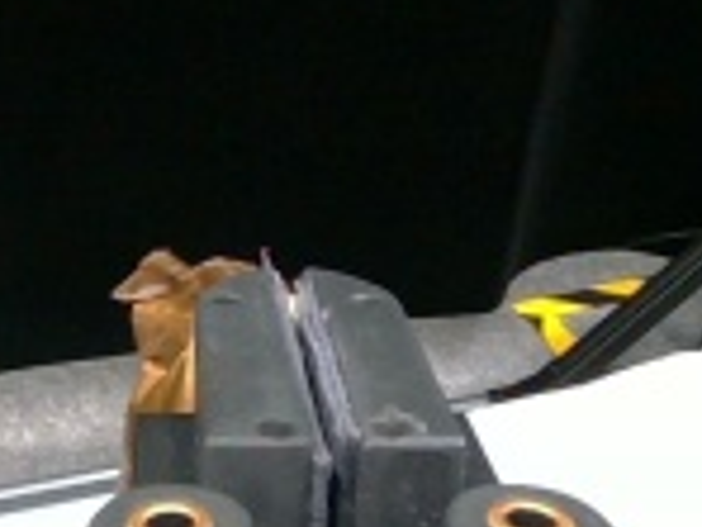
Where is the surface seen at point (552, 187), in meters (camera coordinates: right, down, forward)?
(0.243, -0.093, 1.328)

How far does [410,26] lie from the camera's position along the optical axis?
111.4 centimetres

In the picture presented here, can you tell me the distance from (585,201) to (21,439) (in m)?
0.757

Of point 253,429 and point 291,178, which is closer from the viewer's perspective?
point 253,429

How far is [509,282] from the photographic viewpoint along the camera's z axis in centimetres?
139.9

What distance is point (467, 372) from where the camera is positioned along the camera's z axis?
52.87 inches

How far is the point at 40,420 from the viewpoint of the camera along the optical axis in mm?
1103

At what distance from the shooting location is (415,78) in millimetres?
1154

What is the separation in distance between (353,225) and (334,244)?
0.032m

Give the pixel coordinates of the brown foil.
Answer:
[168,306]

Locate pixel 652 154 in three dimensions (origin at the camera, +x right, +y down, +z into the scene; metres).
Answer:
(0.368, -0.135, 1.355)

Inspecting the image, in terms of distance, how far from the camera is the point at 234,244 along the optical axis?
1.181m

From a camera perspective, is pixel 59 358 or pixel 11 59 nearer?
pixel 11 59

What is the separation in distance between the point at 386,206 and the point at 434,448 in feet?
3.807

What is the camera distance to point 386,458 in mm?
79

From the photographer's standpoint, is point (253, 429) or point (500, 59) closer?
point (253, 429)

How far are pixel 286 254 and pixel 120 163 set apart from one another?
244mm

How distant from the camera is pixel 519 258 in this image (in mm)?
1368
